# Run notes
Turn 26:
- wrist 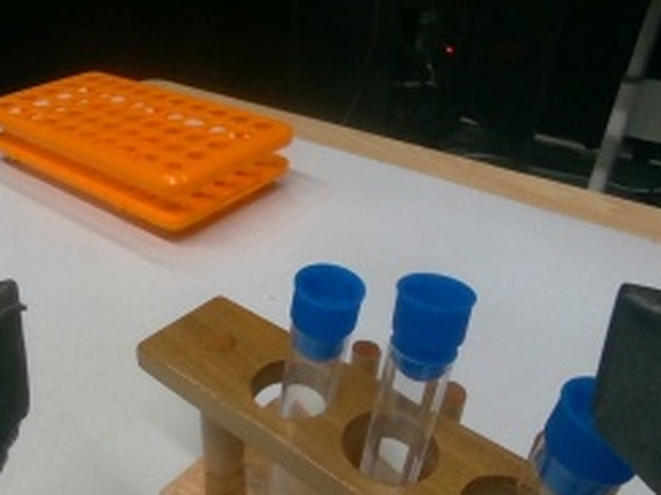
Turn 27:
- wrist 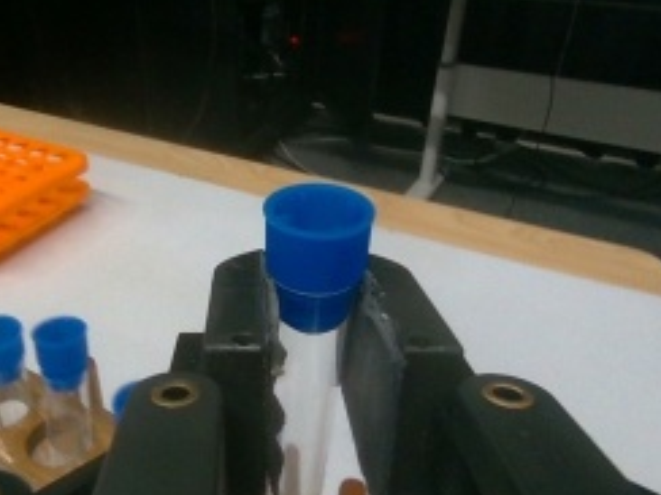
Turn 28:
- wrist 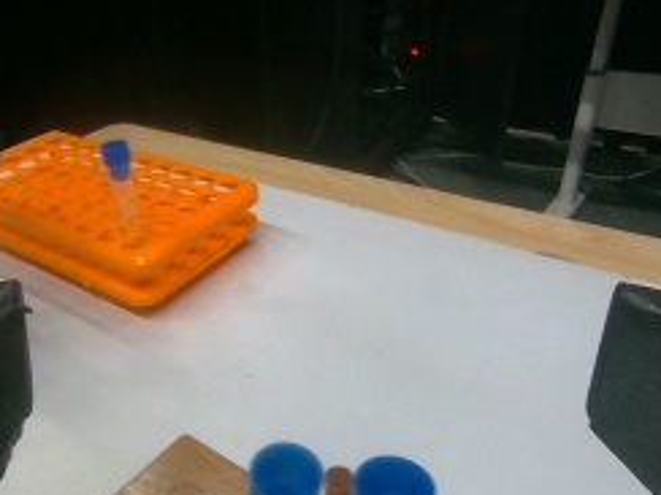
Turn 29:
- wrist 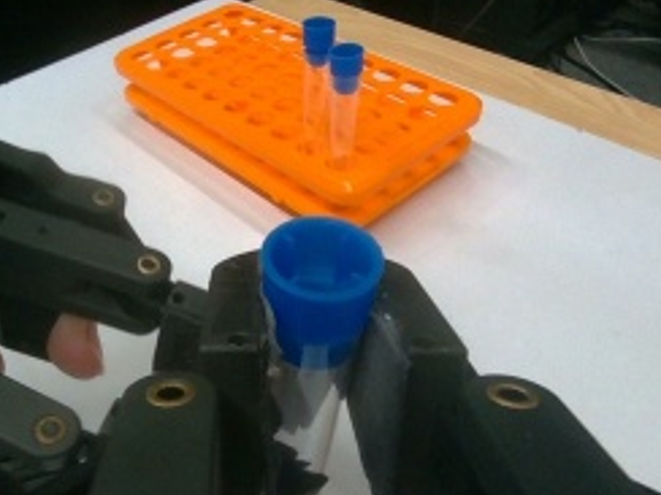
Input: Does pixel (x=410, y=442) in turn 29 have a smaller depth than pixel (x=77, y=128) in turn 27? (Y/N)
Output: Y.
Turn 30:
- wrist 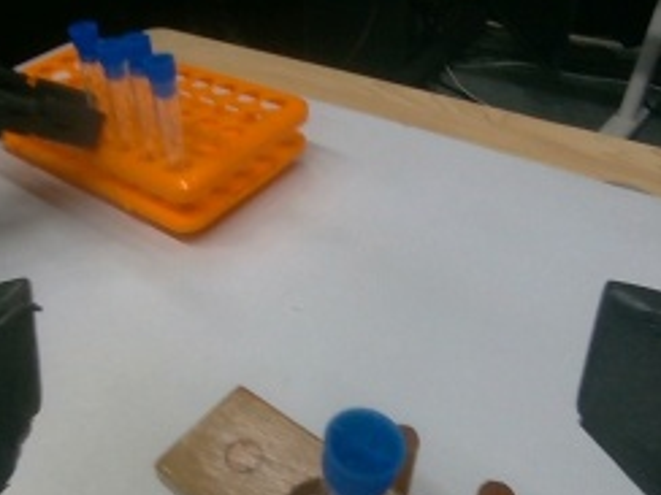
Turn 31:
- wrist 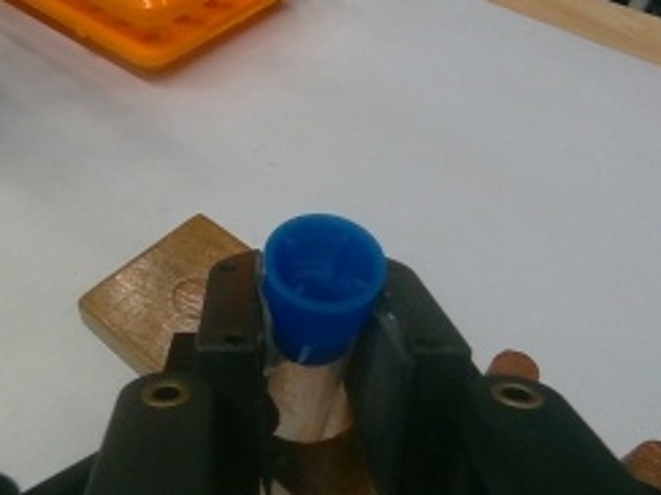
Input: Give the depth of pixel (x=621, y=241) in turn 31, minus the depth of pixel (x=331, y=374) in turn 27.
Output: 173 mm.
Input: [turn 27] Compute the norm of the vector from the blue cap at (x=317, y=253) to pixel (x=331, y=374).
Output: Roughly 23 mm.
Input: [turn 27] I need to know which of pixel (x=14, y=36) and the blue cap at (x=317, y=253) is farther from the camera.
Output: Pixel (x=14, y=36).
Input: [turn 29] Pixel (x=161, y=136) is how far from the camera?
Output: Roughly 432 mm.
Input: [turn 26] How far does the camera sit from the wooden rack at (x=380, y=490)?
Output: Roughly 130 mm.
